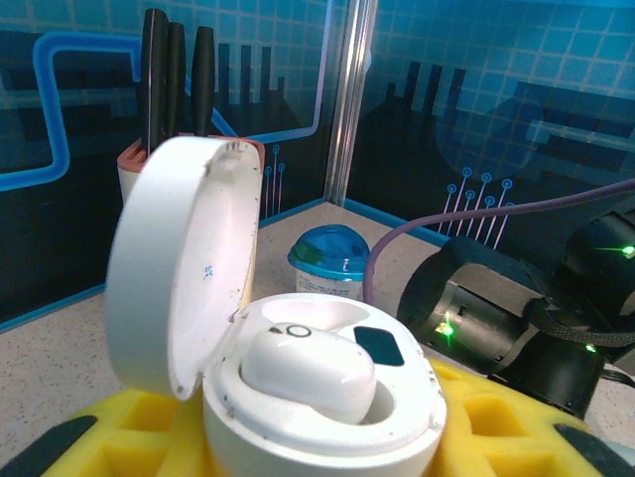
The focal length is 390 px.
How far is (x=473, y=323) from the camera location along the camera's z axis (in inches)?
8.56

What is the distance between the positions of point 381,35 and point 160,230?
80.1 centimetres

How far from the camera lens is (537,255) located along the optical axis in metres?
0.690

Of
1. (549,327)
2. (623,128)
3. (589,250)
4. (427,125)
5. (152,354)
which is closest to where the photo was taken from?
(152,354)

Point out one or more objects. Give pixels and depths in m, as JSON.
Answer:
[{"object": "open white case", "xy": [299, 369], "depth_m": 0.055}]

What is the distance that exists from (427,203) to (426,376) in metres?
0.759

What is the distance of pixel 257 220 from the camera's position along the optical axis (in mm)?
96

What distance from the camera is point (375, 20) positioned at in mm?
734

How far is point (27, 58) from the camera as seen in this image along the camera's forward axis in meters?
0.379

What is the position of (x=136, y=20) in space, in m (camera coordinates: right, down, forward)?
(-0.211, -0.253, 0.445)

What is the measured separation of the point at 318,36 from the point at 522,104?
1.216ft

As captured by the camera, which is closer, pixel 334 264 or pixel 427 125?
pixel 334 264

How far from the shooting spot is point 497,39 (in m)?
0.626

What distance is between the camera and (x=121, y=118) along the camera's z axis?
0.472 m

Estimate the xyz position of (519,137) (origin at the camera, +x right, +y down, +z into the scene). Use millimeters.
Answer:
(343, -170, 650)

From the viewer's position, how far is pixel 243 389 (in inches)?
2.20

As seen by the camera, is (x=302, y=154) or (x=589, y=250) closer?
(x=589, y=250)

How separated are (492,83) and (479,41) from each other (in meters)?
0.073
